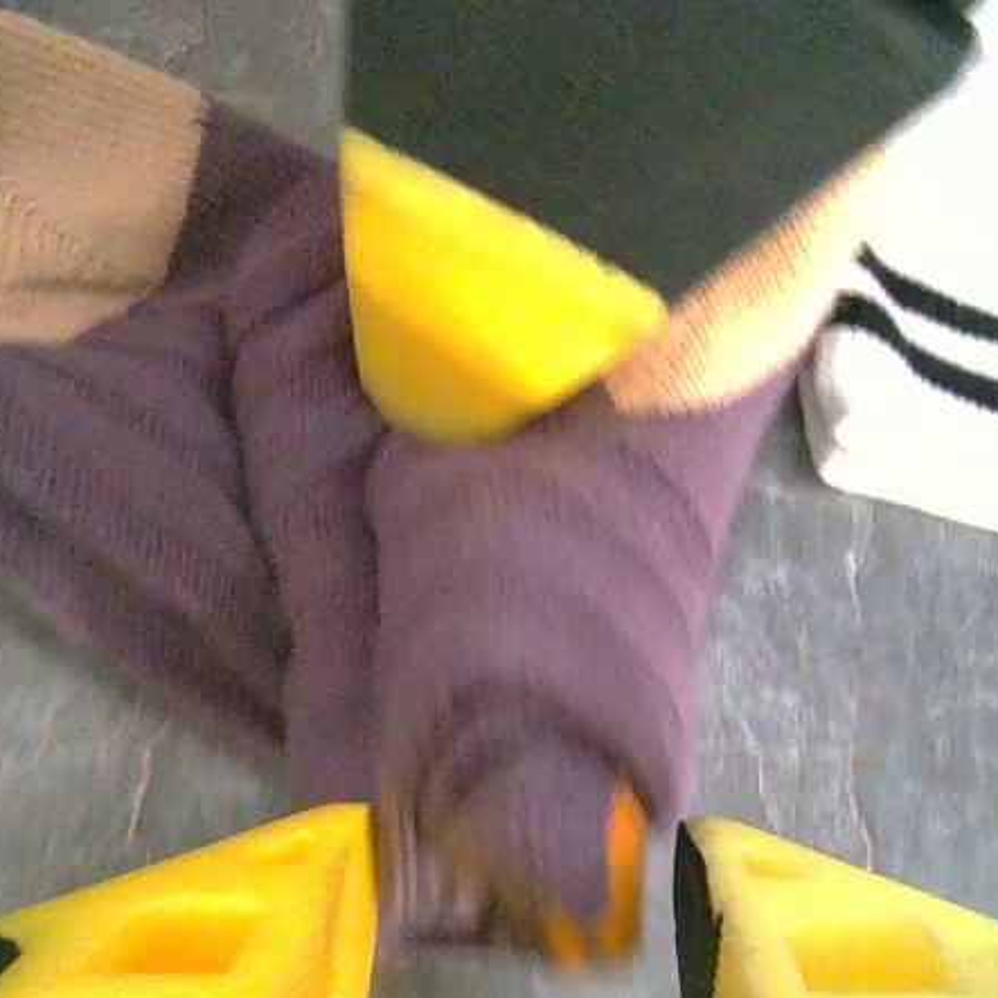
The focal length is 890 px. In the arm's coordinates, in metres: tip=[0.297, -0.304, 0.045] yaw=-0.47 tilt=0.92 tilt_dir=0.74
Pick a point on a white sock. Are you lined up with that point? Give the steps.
White sock: pixel (938, 377)
Going straight down, the gripper lands at: (525, 870)
Offset right in the image ≈ 0.105 m
Offset up in the image ≈ 0.098 m
Image right, in the arm's axes = (cos(yaw), sin(yaw)) = (cos(-0.47), sin(-0.47)) = (0.892, -0.453)
Image up, in the arm's axes = (-sin(yaw), cos(yaw)) = (0.453, 0.892)
Move = offset right · image right + offset up · image up = 0.105 · (0.892, -0.453) + 0.098 · (0.453, 0.892) = (0.138, 0.040) m
New position = tip + move = (0.297, -0.304) + (0.138, 0.040) = (0.435, -0.264) m
Distance to move = √(0.138² + 0.040²) = 0.144 m
Lined up (within 0.02 m)? 0.144 ≥ 0.02, so no
